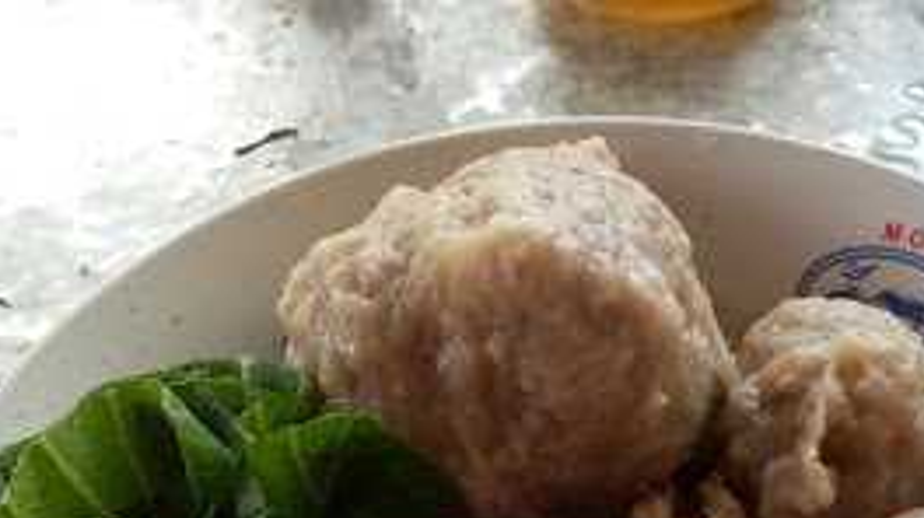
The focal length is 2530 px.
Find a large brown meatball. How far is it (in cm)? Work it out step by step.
Location: (519, 330)
Opposite edges: (299, 264), (722, 390)
Size in pixels = sqrt((722 - 299)**2 + (390 - 264)**2) = 441 px
Physical size ~ 6.3 cm
Depth = focal length * physical size / size in pixels = 2530 * 6.3 / 441 = 36.1 cm
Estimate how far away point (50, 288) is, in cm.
49.0
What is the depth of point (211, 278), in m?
0.402
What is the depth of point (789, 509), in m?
0.372
